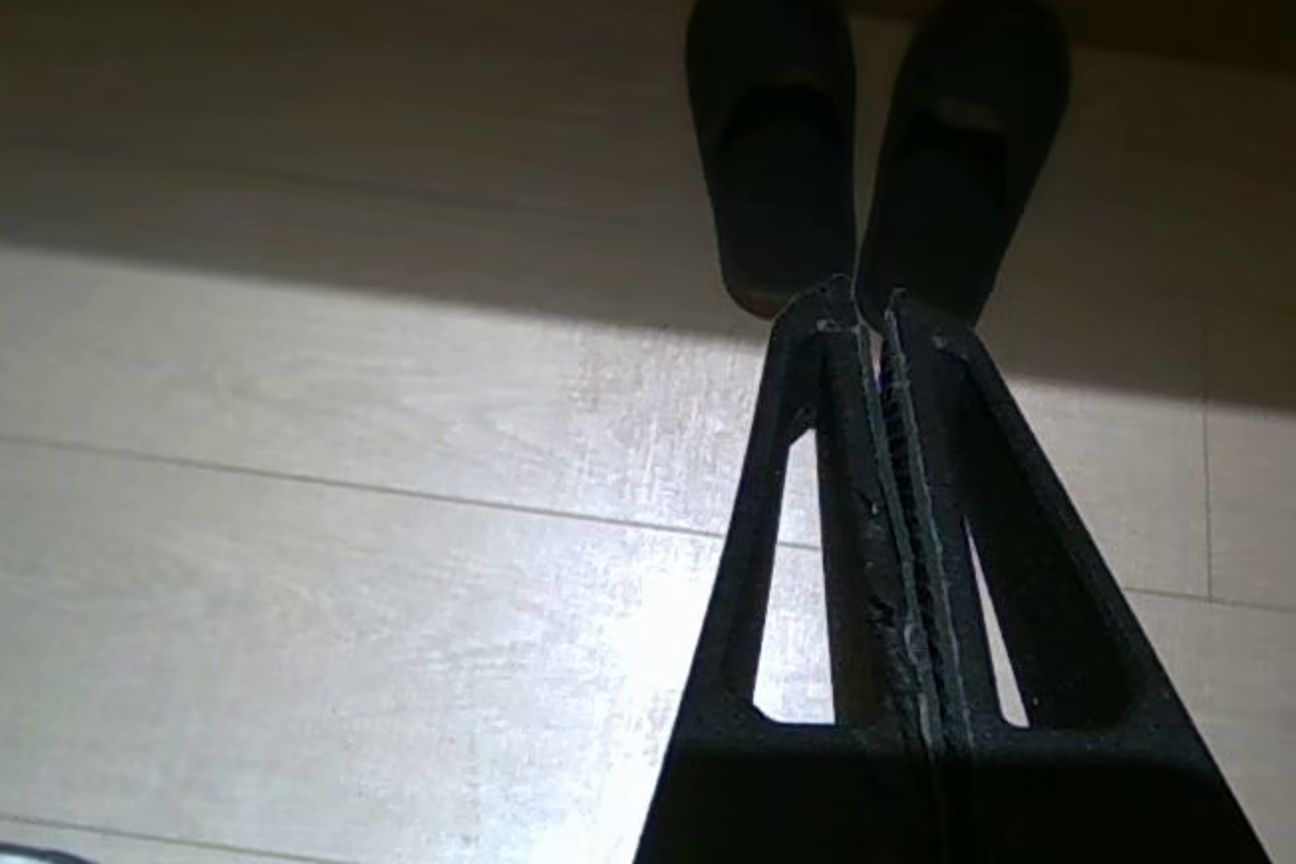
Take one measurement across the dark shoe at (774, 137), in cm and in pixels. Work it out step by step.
Physical size ≈ 9.6 cm
Edges: (700, 149), (851, 126)
Size in pixels = √((851 − 700)² + (149 − 126)²) = 153 px
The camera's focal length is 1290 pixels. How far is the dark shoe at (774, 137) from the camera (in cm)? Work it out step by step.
Distance = focal length × physical size ÷ size in pixels = 1290 × 9.6 ÷ 153 = 80.9 cm
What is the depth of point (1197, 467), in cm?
74.3
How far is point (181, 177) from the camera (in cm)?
78.9
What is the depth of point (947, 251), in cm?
77.0
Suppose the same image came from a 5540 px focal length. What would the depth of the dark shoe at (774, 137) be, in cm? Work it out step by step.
Distance = focal length × physical size ÷ size in pixels = 5540 × 9.6 ÷ 153 = 347.6 cm
